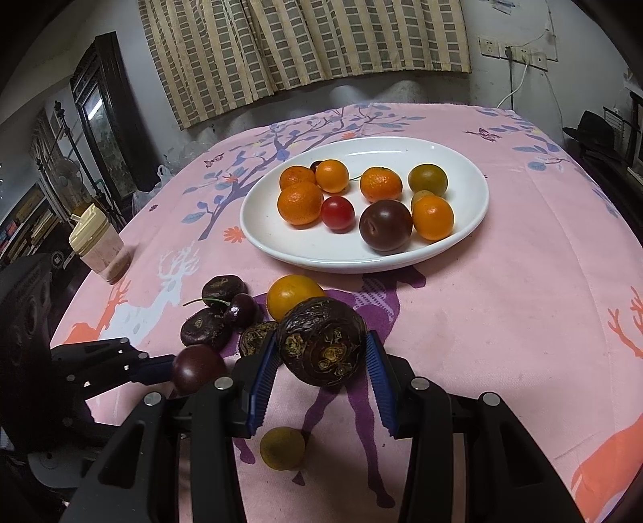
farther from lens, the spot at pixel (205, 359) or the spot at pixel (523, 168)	the spot at pixel (523, 168)
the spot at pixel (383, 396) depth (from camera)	8.0 centimeters
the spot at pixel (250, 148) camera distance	49.9 centimeters
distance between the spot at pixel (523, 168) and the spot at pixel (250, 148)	53.1 centimeters
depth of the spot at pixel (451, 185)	22.7 centimeters
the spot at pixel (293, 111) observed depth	94.8 centimeters
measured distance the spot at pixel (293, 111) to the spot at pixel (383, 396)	118.2 centimeters
